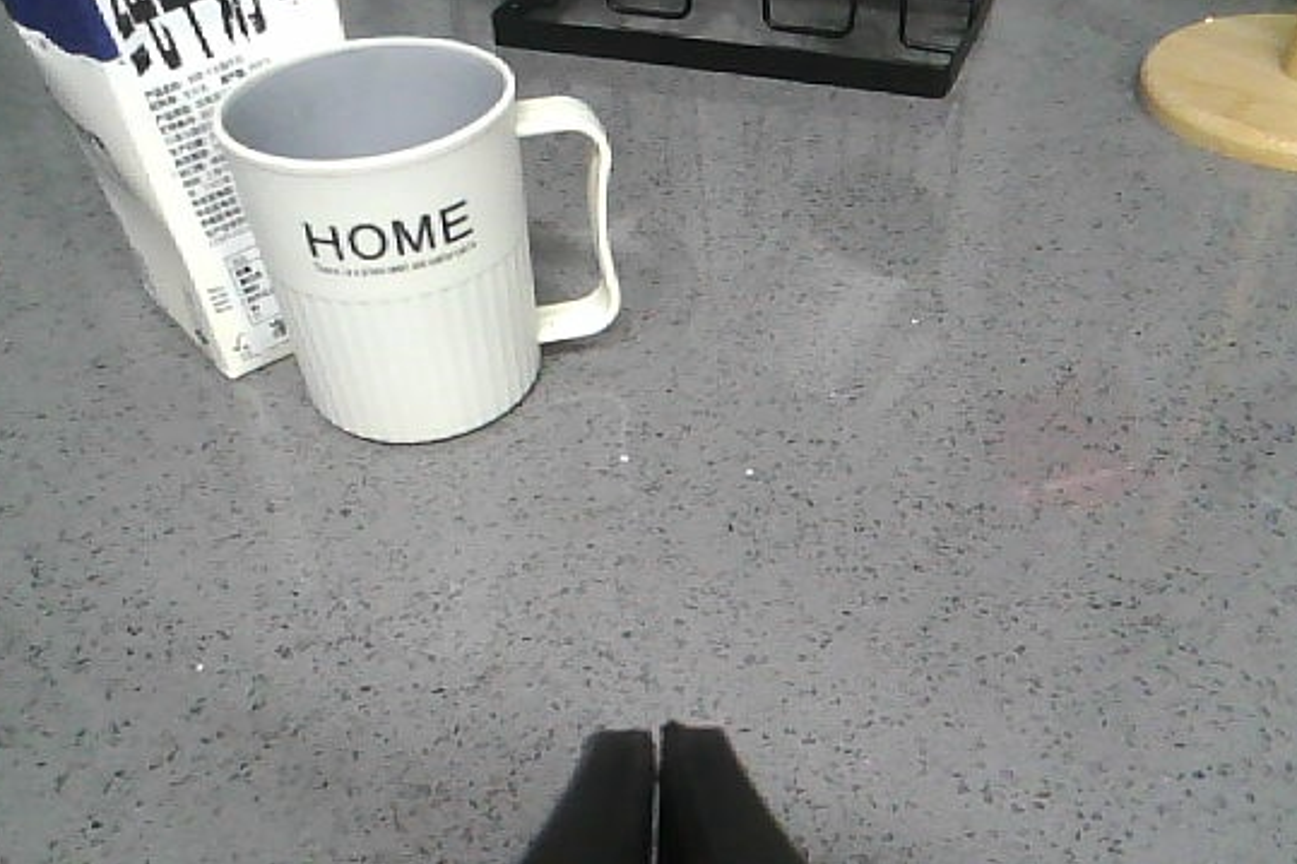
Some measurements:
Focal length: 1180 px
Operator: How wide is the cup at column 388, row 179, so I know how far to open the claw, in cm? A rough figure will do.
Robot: approximately 11 centimetres
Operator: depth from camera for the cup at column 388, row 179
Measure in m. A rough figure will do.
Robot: approximately 0.32 metres
